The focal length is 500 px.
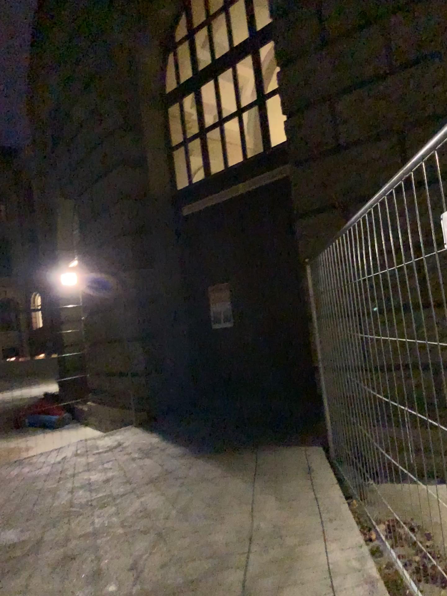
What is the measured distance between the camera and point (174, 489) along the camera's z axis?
12.9 ft

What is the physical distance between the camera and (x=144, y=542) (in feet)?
10.1

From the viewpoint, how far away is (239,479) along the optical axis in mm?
3947

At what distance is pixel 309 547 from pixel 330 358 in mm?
1432

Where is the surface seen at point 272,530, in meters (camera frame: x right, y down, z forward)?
(0.30, 1.46, 3.02)

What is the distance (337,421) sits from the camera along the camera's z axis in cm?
372

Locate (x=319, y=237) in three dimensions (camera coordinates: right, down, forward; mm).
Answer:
(914, -512, 4711)

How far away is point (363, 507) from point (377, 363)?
1.10 meters

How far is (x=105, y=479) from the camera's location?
4.41m

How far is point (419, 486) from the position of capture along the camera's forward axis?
6.47 feet

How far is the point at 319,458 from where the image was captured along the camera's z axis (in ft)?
13.8

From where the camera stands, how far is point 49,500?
13.4 feet

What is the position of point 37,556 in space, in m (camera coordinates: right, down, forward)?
(-1.14, 1.63, 3.07)

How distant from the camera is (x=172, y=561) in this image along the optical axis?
2791mm
